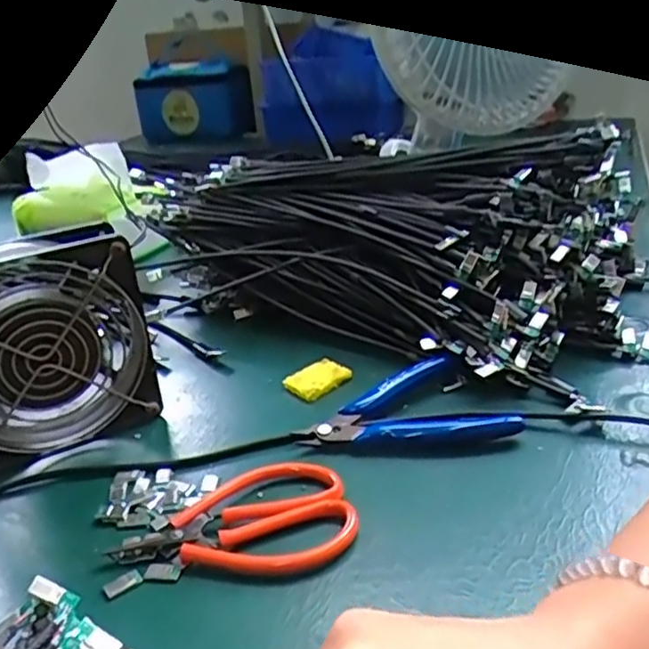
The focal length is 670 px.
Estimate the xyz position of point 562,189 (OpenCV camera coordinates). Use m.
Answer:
(0.169, -0.096, 0.475)

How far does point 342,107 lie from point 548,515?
37.89 inches

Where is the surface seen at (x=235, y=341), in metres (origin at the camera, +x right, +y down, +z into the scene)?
(-0.070, 0.013, 0.523)

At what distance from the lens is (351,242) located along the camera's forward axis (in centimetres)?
49.4

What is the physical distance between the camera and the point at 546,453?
14.05 inches

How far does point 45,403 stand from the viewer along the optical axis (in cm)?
38.1

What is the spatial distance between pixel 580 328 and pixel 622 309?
0.141 ft

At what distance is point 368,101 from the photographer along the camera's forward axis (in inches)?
42.45

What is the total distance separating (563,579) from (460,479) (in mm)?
106

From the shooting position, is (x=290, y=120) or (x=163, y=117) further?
(x=163, y=117)

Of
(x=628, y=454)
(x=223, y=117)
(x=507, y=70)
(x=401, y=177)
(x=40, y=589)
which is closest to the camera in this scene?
(x=40, y=589)

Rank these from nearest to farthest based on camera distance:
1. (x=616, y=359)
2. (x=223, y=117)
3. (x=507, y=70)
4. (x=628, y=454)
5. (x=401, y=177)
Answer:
1. (x=628, y=454)
2. (x=616, y=359)
3. (x=401, y=177)
4. (x=507, y=70)
5. (x=223, y=117)

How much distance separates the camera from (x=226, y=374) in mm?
467

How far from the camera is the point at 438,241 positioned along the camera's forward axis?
1.495 ft

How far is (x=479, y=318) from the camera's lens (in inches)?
16.72

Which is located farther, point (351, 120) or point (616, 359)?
point (351, 120)

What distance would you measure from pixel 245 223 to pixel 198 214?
47 millimetres

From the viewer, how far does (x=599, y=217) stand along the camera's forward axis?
0.505 metres

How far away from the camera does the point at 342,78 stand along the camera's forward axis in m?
1.100

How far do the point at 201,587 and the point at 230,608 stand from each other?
0.018m

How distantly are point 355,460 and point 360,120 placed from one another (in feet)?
2.890

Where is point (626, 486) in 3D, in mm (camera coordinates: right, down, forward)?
(148, 79, 326)

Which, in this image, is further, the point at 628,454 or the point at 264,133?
the point at 264,133
